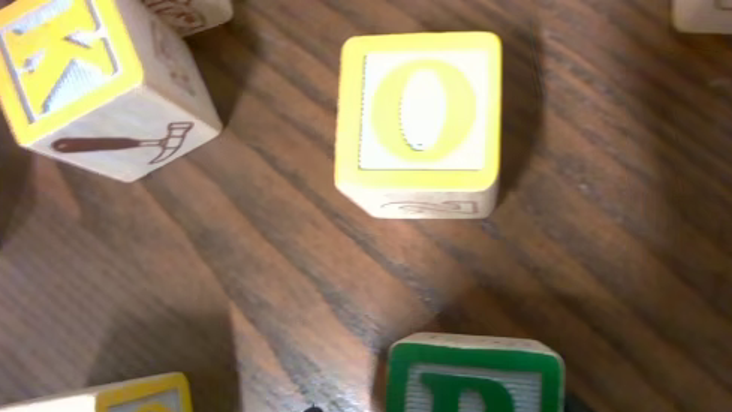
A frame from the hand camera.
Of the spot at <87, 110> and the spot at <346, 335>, the spot at <87, 110> is higher.
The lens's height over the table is 115 mm.
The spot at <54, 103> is 30 mm above the table.
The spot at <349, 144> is 30 mm above the table.
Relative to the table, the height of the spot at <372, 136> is 29 mm.
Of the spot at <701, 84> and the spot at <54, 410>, the spot at <54, 410> is higher.
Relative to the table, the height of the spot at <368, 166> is 29 mm.
